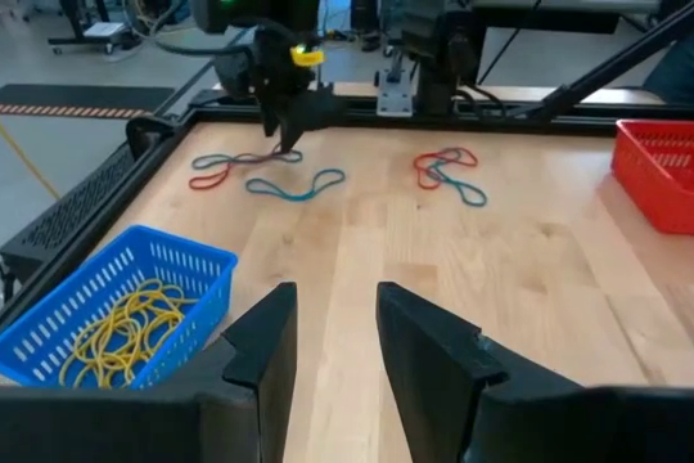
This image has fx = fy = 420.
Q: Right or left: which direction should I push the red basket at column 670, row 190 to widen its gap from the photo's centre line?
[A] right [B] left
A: A
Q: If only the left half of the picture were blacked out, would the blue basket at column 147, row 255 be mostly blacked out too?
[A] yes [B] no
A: A
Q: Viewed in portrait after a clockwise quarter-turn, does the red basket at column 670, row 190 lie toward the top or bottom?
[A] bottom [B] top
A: A
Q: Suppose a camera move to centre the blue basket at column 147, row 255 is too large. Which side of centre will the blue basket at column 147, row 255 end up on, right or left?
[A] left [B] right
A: B
